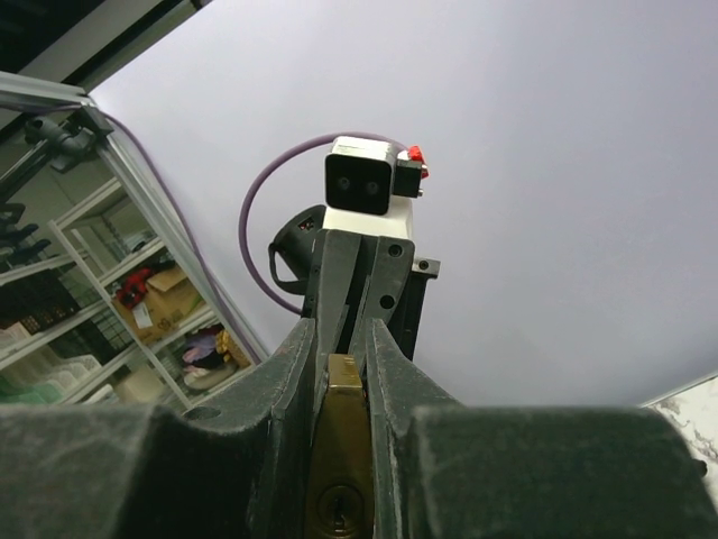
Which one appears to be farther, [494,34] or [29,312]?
[29,312]

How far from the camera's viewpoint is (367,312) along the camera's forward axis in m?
0.231

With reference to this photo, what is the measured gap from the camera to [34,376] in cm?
202.4

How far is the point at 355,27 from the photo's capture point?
0.653 meters

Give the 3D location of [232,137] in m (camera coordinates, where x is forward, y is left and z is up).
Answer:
(0.711, 0.209, 0.217)

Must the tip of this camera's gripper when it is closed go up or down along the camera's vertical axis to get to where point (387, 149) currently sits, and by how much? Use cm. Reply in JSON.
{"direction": "up", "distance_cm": 9.2}

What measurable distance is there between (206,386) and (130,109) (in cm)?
193.9

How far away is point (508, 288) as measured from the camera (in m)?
0.741

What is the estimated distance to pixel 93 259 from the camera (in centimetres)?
238.9

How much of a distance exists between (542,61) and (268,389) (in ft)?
2.329

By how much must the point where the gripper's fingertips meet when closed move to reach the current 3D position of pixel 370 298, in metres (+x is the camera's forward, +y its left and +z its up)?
(0.087, -0.011, 0.006)

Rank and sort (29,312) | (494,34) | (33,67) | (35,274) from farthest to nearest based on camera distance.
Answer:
(33,67) → (35,274) → (29,312) → (494,34)

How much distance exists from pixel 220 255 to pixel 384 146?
564 millimetres

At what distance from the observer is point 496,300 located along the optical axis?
749 millimetres

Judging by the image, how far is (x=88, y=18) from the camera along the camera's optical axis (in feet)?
8.507

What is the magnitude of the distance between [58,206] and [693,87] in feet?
9.773

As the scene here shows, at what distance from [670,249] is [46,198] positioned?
3.022m

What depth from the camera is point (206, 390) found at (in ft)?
7.815

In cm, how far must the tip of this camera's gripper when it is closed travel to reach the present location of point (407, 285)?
10.9

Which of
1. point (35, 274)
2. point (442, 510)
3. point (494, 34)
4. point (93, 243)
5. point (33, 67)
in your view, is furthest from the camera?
point (33, 67)

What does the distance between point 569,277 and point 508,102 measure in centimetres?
30.0

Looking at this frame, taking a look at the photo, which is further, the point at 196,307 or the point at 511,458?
the point at 196,307

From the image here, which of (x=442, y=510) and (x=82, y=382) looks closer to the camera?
(x=442, y=510)

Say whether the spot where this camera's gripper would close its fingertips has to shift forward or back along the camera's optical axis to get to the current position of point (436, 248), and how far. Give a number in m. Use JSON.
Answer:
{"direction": "forward", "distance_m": 0.585}

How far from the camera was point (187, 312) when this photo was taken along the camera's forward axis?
229.2 cm

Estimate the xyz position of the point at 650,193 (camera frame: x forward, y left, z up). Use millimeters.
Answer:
(683, -451, 122)

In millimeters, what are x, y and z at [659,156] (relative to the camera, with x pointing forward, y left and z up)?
(668, -455, 177)
